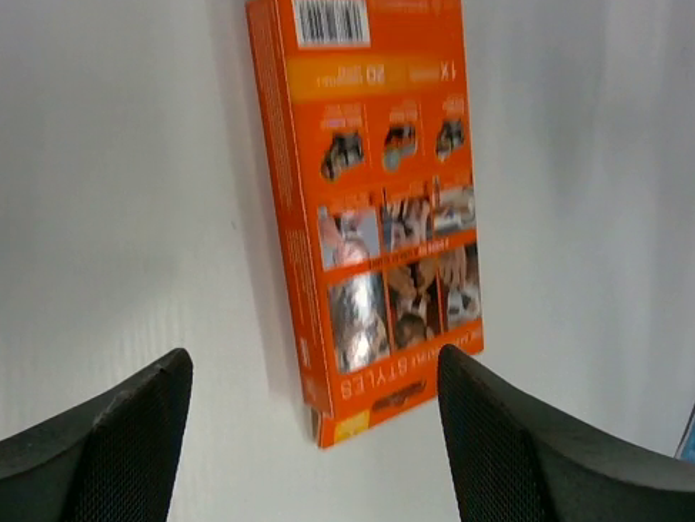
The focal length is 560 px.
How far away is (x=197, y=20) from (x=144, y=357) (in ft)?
0.424

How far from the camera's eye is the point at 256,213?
0.233 meters

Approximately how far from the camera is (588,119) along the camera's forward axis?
0.374 m

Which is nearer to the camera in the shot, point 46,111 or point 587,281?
point 46,111

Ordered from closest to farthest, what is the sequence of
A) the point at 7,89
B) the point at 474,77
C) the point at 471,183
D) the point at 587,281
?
1. the point at 7,89
2. the point at 471,183
3. the point at 474,77
4. the point at 587,281

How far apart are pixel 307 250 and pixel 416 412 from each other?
0.417 feet

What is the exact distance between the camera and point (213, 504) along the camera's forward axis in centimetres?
23.2

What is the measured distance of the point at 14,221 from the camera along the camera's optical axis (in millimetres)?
178

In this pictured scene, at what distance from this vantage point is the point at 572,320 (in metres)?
0.386

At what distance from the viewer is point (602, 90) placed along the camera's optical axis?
15.02 inches

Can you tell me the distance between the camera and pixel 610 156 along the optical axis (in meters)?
0.394

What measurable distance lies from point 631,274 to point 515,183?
15.8 centimetres

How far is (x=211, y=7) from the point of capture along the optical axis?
0.704ft

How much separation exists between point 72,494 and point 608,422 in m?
0.438

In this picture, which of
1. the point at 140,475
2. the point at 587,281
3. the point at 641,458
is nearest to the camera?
the point at 641,458

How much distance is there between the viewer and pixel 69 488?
0.241 feet

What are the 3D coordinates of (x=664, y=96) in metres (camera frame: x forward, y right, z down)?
(0.431, 0.234, -0.122)

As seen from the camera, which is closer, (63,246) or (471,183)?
(63,246)

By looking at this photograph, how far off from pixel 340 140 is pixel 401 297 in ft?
0.247

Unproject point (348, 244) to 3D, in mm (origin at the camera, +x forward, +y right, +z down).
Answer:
(234, 0, -7)

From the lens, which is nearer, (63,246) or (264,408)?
(63,246)

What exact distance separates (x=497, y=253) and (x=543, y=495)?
0.857 feet

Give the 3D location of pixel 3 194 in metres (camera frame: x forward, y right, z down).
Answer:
(0.176, -0.112, -0.022)
